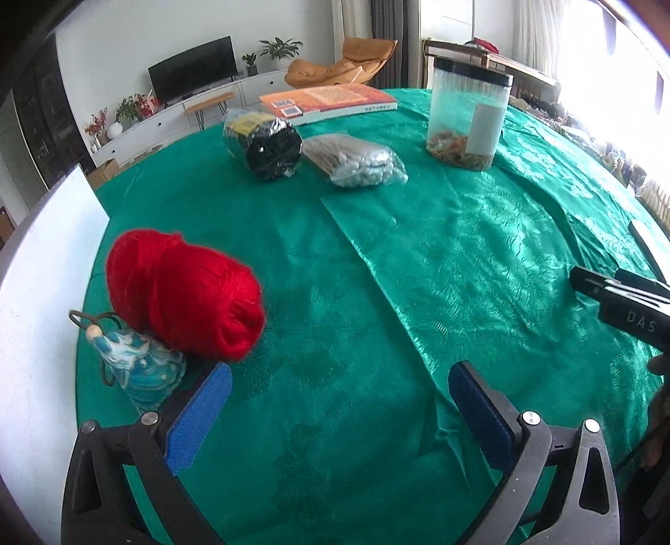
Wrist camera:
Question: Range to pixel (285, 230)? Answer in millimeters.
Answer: ~187 millimeters

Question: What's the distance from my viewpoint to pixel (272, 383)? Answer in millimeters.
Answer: ~123 millimeters

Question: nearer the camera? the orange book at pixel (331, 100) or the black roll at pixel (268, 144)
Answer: the black roll

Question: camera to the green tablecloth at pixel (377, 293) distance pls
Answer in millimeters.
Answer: ~150 millimeters

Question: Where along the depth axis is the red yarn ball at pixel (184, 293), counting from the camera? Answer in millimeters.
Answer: ~98 millimeters

